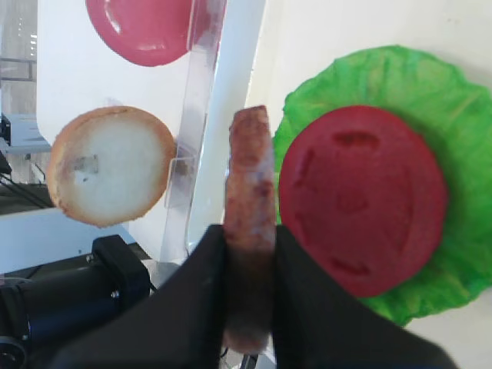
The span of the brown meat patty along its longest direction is 3 in.
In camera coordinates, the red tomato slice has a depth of 6 in.
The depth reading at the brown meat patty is 4 in.
